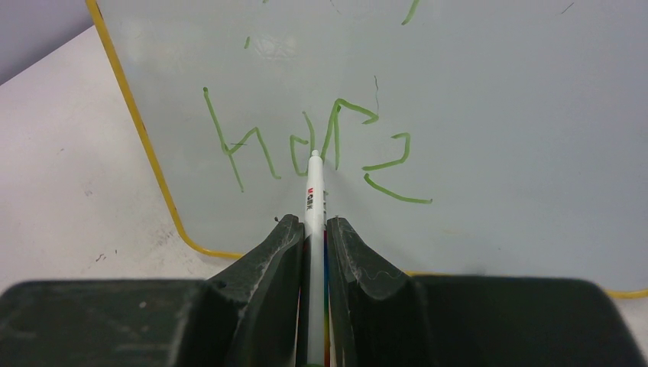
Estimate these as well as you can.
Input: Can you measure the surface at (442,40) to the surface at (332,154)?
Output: 0.086 meters.
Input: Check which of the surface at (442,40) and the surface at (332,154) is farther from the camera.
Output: The surface at (332,154).
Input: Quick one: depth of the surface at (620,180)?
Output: 0.184 meters.
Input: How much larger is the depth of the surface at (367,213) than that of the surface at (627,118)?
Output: 0.062 meters.
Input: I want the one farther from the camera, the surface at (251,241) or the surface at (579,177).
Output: The surface at (251,241).
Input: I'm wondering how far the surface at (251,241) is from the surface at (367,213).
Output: 0.097 meters.
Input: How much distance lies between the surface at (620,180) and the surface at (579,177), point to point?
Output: 0.021 meters.
